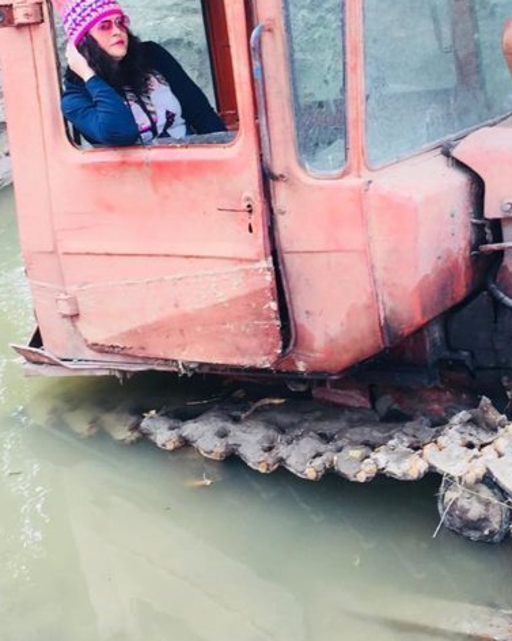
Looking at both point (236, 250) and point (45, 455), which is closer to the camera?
point (236, 250)

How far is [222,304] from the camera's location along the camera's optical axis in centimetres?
414

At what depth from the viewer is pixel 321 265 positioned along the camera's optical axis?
3.88m

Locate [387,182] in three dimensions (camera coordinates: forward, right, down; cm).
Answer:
(373, 40, -42)

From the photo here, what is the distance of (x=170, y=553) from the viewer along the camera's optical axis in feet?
14.7

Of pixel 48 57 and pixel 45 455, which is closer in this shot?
pixel 48 57

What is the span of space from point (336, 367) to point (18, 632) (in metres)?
1.33

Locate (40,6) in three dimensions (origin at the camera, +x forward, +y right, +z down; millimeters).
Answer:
(4290, -747, -1087)

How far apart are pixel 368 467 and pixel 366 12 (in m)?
1.46

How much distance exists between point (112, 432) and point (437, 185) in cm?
195

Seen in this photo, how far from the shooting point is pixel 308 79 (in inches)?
148

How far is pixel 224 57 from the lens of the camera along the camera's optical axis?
463 cm

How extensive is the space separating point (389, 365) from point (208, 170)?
0.93m

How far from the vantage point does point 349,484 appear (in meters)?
4.59

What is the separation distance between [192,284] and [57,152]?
2.37 ft

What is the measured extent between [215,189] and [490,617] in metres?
1.58

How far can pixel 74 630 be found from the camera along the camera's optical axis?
13.6ft

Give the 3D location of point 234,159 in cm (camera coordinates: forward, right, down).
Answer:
(393, -7, -51)

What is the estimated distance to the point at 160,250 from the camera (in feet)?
13.9

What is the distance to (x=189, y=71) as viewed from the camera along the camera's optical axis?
4.66 metres
